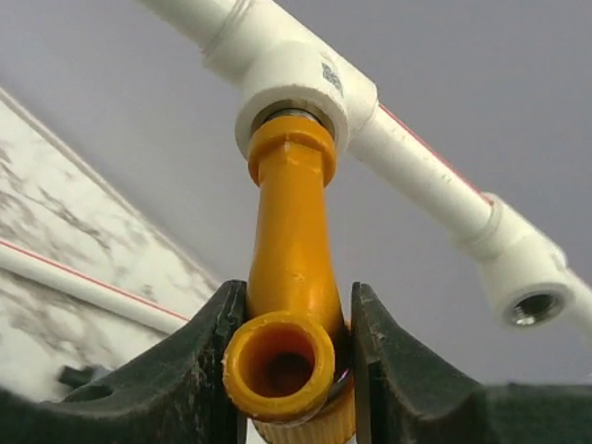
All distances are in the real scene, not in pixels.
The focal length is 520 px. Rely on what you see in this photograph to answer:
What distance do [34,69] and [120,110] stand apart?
11.6 centimetres

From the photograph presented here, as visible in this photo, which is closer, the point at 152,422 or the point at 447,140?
the point at 152,422

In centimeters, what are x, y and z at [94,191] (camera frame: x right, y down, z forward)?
(-24.9, -3.7, 65.1)

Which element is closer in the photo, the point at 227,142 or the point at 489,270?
the point at 489,270

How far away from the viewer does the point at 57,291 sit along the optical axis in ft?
1.715

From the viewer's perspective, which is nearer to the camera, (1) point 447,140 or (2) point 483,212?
(2) point 483,212

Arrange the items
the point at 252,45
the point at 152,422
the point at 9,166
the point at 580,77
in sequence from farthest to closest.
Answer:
the point at 9,166
the point at 580,77
the point at 252,45
the point at 152,422

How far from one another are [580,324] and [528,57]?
0.998 ft

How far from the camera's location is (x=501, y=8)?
48.3 centimetres

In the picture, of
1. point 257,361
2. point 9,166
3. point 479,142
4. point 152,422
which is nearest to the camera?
point 152,422

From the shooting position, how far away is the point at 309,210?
137mm

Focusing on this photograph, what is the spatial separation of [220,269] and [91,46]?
31.1 centimetres

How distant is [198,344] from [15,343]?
43.7 centimetres

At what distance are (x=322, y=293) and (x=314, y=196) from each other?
3.2 centimetres

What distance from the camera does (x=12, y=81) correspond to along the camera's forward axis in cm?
65.1

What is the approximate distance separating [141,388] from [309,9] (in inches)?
20.32

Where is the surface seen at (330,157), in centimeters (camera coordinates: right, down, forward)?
(1.1, -2.0, 15.7)

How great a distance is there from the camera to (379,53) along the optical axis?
53.2 cm

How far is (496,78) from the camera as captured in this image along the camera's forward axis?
512 mm

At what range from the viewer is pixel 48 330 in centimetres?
49.0

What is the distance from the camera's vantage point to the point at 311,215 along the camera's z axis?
5.34 inches

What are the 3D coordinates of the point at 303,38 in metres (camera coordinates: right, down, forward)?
(0.003, -0.064, 0.181)

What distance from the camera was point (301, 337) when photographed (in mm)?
105
